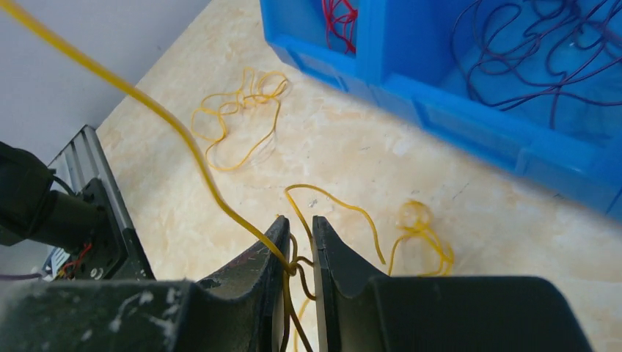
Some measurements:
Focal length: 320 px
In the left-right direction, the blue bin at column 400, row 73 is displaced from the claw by 3 in to the right.
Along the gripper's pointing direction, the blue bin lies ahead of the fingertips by 5 in.
